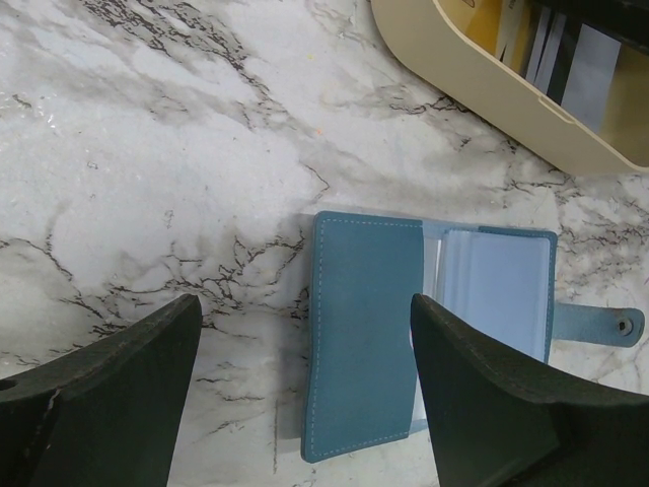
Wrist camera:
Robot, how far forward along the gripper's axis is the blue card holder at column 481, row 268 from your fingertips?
2 inches

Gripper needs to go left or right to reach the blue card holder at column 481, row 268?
right

